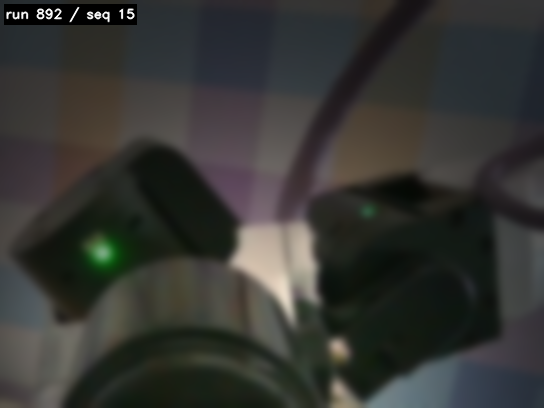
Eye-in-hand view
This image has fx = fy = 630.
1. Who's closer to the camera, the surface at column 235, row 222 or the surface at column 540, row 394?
The surface at column 235, row 222
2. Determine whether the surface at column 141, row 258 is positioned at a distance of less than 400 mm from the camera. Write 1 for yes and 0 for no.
1
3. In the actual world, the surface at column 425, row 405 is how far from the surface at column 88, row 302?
About 625 mm
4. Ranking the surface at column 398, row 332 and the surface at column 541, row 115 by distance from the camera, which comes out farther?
The surface at column 541, row 115
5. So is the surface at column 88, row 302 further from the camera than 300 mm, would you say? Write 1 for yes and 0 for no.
0
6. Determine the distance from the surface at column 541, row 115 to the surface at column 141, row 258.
About 595 mm
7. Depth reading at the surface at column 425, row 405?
About 736 mm
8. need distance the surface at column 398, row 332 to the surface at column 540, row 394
About 580 mm
